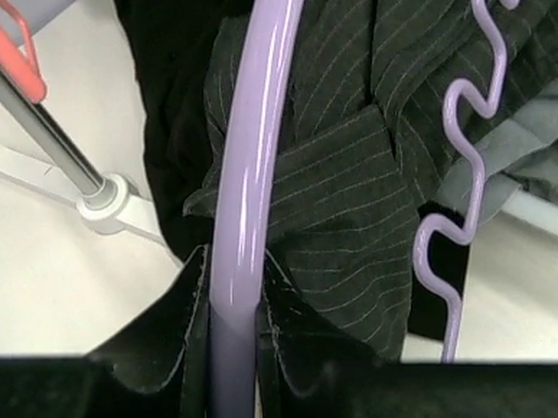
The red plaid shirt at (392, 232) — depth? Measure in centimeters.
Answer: I can't see the red plaid shirt here.
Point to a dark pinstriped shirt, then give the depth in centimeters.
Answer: (358, 165), 30.4 cm
